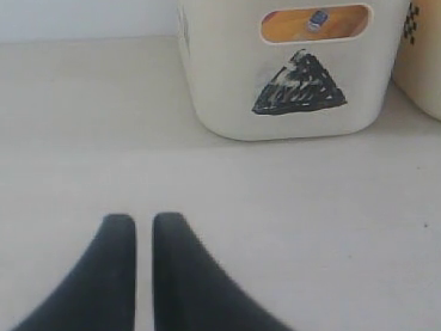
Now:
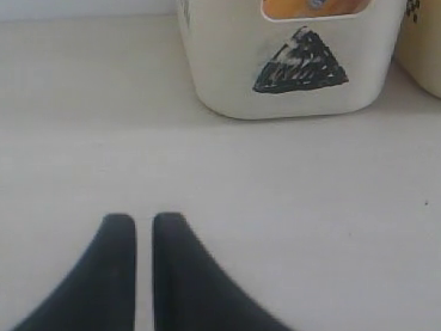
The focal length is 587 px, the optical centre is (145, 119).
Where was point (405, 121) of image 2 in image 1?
[404, 142]
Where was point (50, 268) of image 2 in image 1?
[51, 290]
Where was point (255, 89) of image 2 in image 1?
[254, 110]
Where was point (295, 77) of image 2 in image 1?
[294, 98]
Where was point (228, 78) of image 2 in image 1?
[228, 100]
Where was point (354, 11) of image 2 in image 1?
[351, 34]
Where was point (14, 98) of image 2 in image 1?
[16, 120]
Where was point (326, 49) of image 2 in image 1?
[324, 71]
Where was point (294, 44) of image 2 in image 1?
[292, 67]
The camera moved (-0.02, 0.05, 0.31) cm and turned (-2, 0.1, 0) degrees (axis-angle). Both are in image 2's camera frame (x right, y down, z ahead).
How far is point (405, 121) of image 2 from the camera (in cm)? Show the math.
Match in image 1: (404, 142)
Lens distortion: small
Without the rotation = (404, 142) rotated by (2, -0.1, 0) degrees = (403, 121)
Disparity in x = 403 - 405 = -2 px, too small to triangulate
Estimated depth: about 46.8 cm
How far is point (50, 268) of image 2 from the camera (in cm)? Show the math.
Match in image 1: (51, 290)
Lens distortion: small
Without the rotation = (51, 290) rotated by (2, -0.1, 0) degrees = (51, 268)
Disparity in x = 51 - 50 = 1 px, too small to triangulate
Estimated depth: about 35.5 cm
